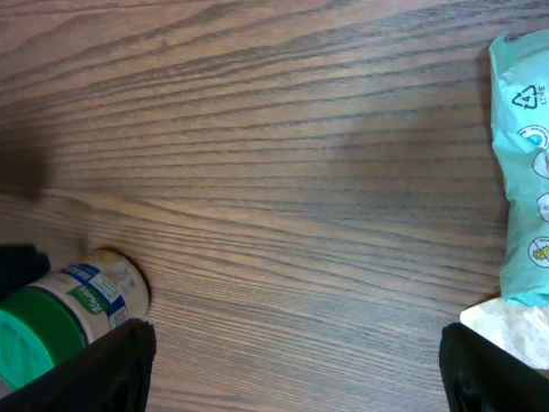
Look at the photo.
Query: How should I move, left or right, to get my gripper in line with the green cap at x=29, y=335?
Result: Left.
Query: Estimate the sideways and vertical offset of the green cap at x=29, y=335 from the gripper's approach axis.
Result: Left 0.159 m and down 0.086 m.
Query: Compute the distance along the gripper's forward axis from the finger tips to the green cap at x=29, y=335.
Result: 0.088 m.
